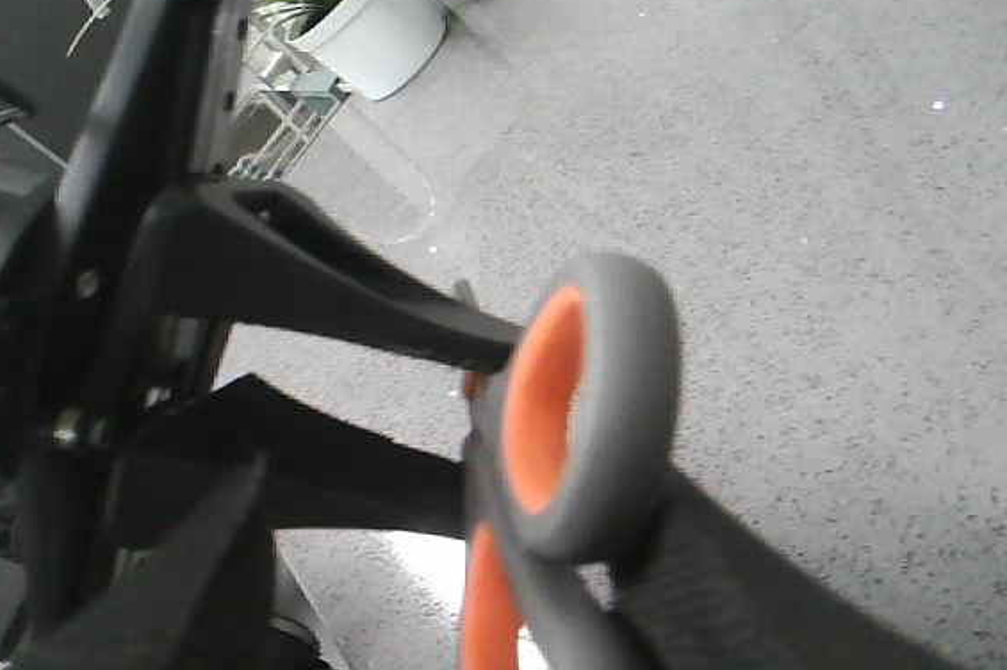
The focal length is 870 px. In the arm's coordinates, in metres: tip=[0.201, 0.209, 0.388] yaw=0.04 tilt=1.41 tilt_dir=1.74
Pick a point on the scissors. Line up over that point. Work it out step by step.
Scissors: at (608, 391)
Going straight down, the gripper lands at: (491, 554)
Offset right in the image ≈ 0.033 m
Offset up in the image ≈ -0.013 m, after correcting for the viewing angle (in raw pixels, the point is above the landing spot)
Image right, in the arm's axes = (cos(yaw), sin(yaw)) = (cos(0.04), sin(0.04)) = (0.999, 0.040)
Image up, in the arm's axes = (-sin(yaw), cos(yaw)) = (-0.040, 0.999)
Move = offset right × image right + offset up × image up = 0.033 × (0.999, 0.040) + (-0.013) × (-0.040, 0.999) = (0.033, -0.012) m
Goal = tip + move = (0.201, 0.209) + (0.033, -0.012) = (0.234, 0.197) m
Distance to move = √(0.033² + (-0.012)²) = 0.035 m
Lined up before the move (within 0.02 m)? 0.035 ≥ 0.02, so no
